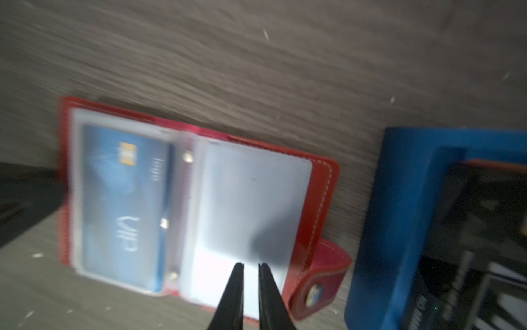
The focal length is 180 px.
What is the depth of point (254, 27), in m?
0.089
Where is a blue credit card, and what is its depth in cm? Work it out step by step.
Location: (125, 159)
Opposite edges: (117, 281), (127, 132)
Span in the image = sqrt((127 - 117)^2 + (281 - 132)^2) = 149 px
Actual span ≈ 8.3 cm
Distance from the camera = focal length * actual span / span in the image = 180 * 8.3 / 149 = 10.0 cm
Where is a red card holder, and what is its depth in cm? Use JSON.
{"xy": [324, 257], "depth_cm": 9.7}
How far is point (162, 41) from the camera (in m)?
0.096
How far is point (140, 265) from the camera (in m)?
0.106
